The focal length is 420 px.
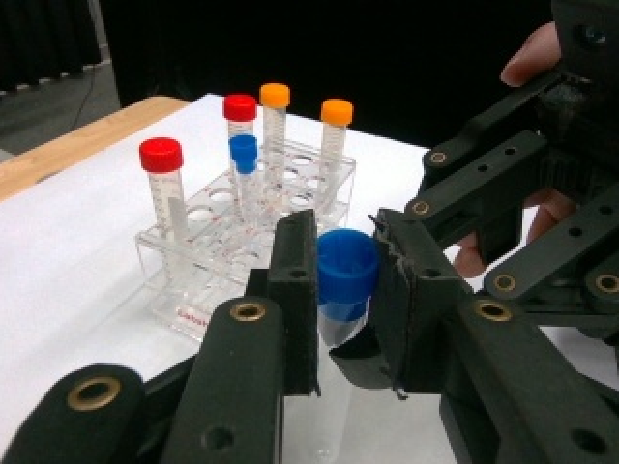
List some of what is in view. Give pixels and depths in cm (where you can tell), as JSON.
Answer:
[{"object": "blue cap", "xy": [345, 267], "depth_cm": 10.0}, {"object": "clear plastic rack", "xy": [215, 281]}]

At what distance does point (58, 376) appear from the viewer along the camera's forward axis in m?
0.244

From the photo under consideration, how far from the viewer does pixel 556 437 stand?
4.6 cm

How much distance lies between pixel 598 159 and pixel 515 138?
25 millimetres

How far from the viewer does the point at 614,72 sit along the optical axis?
120mm

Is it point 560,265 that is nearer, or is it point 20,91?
point 560,265

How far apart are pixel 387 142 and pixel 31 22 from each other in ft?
7.194

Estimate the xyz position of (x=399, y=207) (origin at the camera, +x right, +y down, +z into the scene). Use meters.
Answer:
(0.087, -0.023, 0.407)

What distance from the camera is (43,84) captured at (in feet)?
7.044

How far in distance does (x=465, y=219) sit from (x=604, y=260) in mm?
44

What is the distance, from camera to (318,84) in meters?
1.064

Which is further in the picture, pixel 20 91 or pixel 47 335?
pixel 20 91

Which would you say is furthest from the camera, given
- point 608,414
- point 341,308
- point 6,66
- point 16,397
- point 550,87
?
point 6,66

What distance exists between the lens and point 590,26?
11.4 centimetres

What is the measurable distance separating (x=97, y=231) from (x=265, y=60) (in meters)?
0.913

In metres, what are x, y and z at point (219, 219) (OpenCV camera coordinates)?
(-0.056, -0.008, 0.261)

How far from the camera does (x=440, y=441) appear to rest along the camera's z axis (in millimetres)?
231

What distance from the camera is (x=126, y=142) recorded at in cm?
47.3
